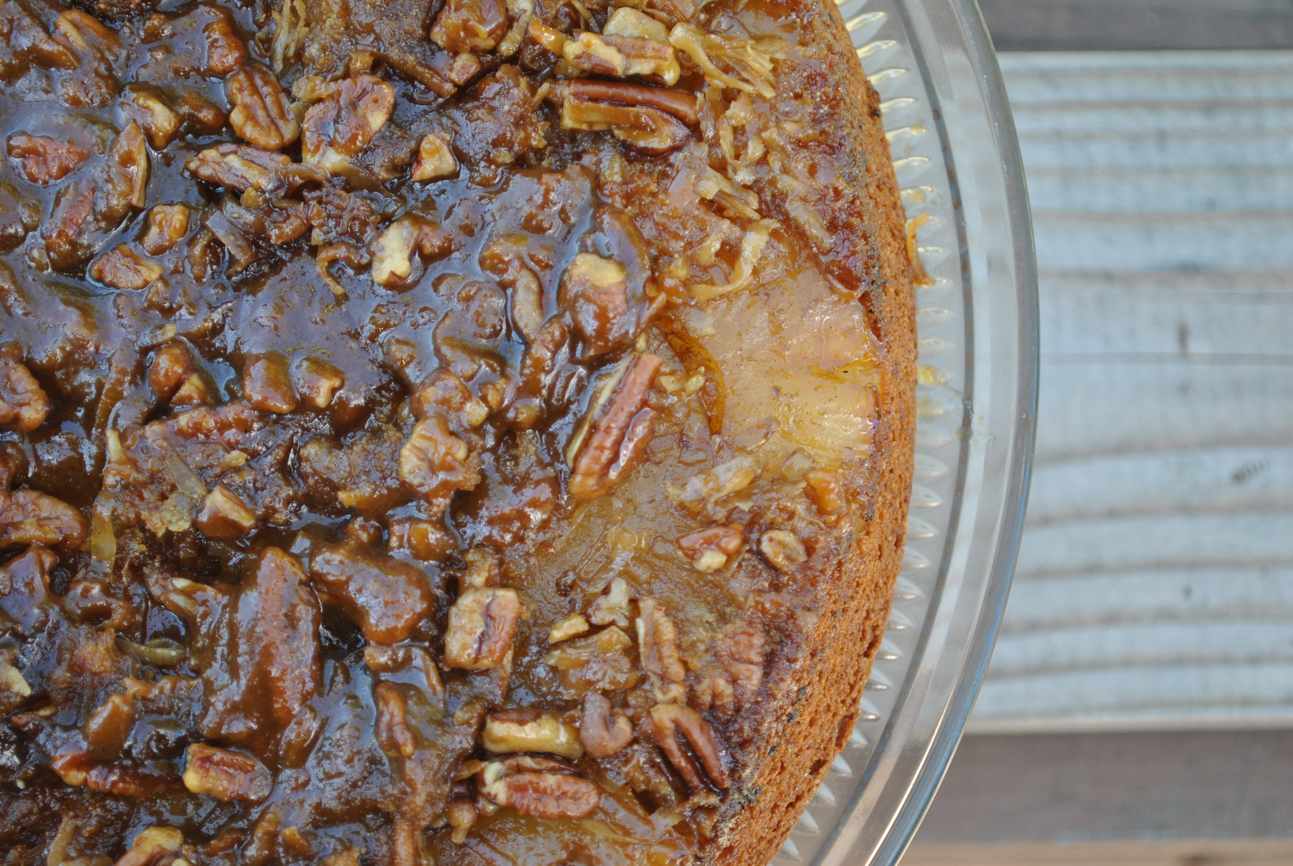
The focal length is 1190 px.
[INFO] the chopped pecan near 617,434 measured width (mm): 9
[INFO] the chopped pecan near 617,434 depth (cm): 18
